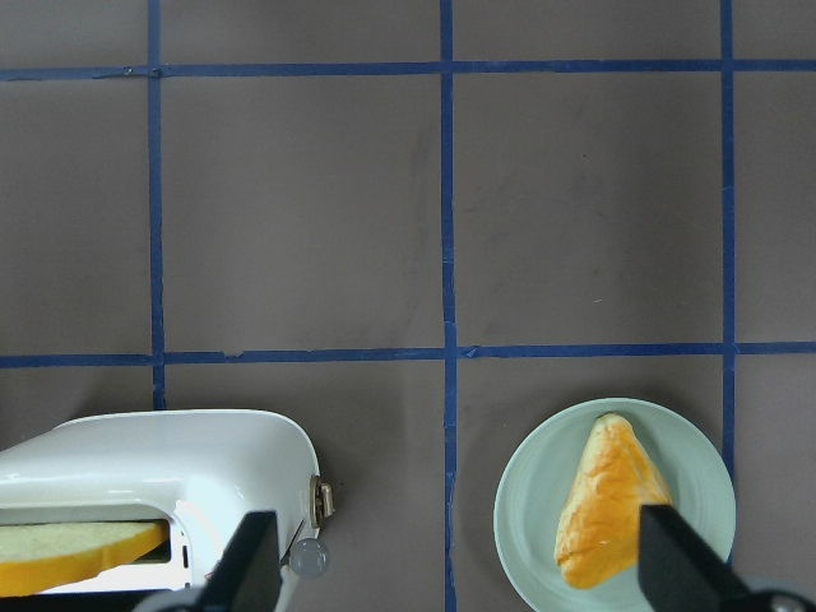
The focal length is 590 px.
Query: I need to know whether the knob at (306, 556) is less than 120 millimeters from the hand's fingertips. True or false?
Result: False
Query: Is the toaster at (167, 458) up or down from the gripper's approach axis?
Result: Down
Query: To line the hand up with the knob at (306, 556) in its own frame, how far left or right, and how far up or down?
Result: Left by 76 millimeters, down by 111 millimeters
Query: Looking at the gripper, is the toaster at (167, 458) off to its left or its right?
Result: Left
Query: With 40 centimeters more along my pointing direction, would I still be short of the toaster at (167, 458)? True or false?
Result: False
